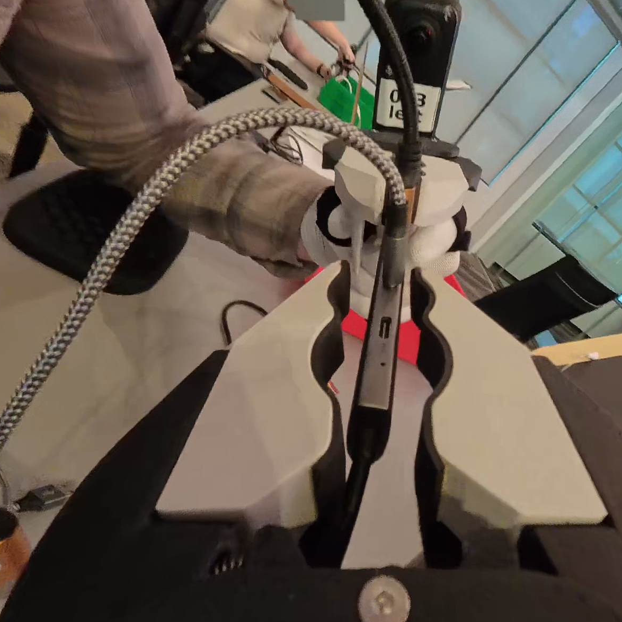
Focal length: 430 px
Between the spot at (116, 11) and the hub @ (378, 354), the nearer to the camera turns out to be the hub @ (378, 354).
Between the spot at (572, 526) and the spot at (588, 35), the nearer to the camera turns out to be the spot at (572, 526).
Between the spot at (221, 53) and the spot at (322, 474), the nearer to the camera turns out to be the spot at (322, 474).
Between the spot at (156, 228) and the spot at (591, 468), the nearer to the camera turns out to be the spot at (591, 468).
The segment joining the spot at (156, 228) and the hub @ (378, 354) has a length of 45cm.
